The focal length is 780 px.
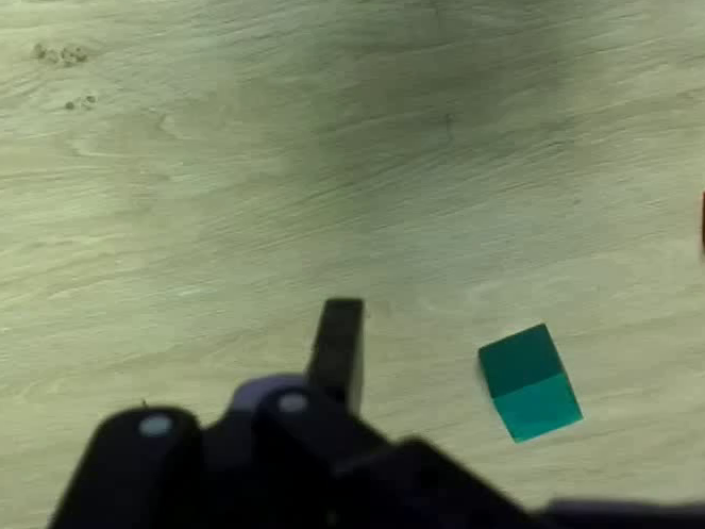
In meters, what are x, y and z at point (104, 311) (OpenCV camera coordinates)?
(-0.151, 0.029, 0.492)

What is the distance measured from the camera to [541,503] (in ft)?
2.153

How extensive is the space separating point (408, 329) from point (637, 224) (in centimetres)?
16.3

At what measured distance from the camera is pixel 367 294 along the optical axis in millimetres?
501

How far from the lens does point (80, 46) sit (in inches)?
15.35

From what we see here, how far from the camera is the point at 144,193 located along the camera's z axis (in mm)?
442

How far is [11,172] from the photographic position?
0.429m

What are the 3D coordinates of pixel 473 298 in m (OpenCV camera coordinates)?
(0.080, 0.022, 0.512)

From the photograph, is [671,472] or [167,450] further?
[671,472]

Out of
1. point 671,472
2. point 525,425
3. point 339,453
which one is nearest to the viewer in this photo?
point 339,453

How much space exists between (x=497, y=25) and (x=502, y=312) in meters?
0.200

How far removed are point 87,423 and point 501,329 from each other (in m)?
0.290

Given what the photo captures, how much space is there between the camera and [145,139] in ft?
1.389

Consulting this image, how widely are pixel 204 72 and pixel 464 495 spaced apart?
1.143ft

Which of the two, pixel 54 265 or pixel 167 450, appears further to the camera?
pixel 54 265

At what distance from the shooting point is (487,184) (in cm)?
45.8

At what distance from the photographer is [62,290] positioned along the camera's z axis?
1.571 ft

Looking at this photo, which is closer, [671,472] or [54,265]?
[54,265]

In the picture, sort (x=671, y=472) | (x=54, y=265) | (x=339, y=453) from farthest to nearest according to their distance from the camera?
(x=671, y=472) → (x=54, y=265) → (x=339, y=453)

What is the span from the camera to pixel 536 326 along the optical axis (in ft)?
1.740

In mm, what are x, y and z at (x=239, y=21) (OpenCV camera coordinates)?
(-55, -119, 387)

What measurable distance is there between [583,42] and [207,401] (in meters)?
0.338

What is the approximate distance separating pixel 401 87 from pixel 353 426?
1.073 feet
